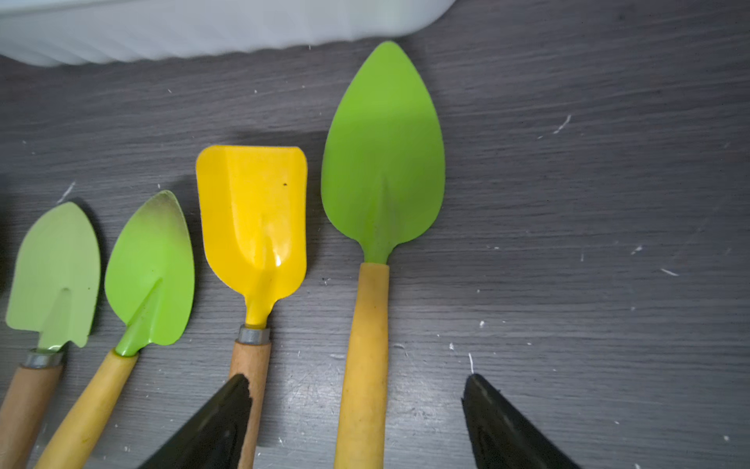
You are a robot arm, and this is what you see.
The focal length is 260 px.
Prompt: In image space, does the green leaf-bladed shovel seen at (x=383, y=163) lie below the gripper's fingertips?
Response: No.

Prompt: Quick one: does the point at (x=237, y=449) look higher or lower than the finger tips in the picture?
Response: Lower.

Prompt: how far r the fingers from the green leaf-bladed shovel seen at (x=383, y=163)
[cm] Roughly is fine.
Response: 10 cm.

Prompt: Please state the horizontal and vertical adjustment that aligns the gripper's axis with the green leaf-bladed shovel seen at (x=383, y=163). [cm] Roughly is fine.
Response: 1 cm to the right, then 6 cm up.

